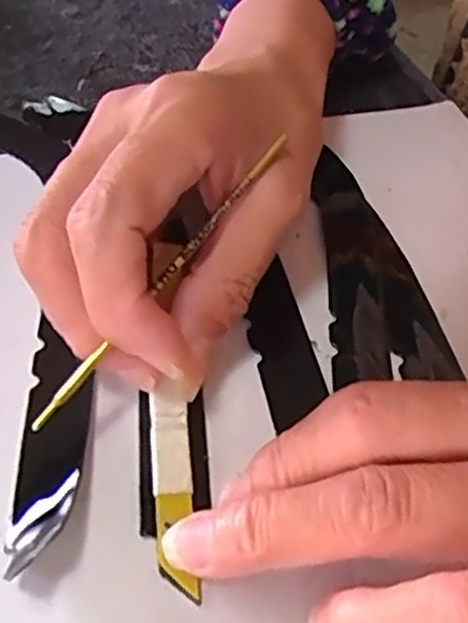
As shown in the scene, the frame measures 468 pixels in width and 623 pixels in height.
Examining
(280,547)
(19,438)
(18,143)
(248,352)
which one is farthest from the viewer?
(18,143)

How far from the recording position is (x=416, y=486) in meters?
0.154

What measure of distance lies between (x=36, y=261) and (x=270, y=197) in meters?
0.068

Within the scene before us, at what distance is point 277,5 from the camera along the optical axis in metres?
0.278

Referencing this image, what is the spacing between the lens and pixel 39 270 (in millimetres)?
180

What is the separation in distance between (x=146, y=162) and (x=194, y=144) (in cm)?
1.4

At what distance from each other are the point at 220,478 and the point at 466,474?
0.066 m

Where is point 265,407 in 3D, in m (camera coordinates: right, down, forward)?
(0.009, 0.027, 0.209)

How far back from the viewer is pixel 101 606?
0.571 ft

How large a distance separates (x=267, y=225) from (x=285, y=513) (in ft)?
0.261

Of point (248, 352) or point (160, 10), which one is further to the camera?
point (160, 10)

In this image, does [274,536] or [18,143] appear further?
[18,143]

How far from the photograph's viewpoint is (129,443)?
0.200 m

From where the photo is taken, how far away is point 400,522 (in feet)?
0.498

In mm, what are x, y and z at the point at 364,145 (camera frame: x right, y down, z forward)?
(56, -71, 295)

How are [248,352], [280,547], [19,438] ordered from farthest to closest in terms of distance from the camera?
[248,352] → [19,438] → [280,547]

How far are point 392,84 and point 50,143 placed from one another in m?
0.167

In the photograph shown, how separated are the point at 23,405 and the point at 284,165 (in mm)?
101

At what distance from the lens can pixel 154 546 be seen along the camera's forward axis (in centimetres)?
18.2

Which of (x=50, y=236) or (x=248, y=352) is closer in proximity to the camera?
(x=50, y=236)

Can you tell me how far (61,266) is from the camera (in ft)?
0.585

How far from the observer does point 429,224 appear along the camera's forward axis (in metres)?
0.266

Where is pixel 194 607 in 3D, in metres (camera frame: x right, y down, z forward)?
(-0.009, 0.067, 0.175)
